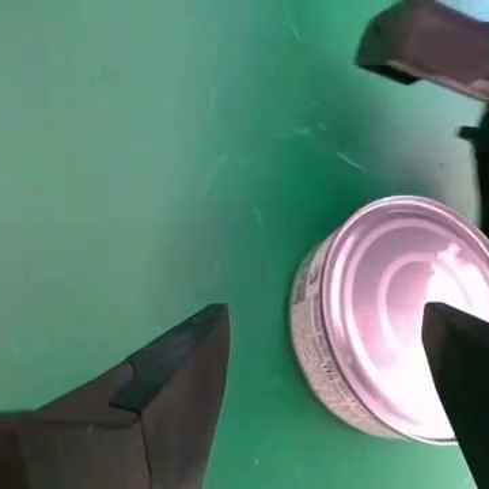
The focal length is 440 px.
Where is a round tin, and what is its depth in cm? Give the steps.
Pixel: (408, 257)
Edge pixels: (337, 414), (464, 218)
Size in pixels = √((464 - 337)² + (414 - 218)²) = 234 px
True size ≈ 8.6 cm
Distance = focal length × true size / size in pixels = 440 × 8.6 / 234 = 16.2 cm
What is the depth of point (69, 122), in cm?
15.9
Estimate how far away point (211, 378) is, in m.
0.09
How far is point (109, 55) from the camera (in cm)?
17.4
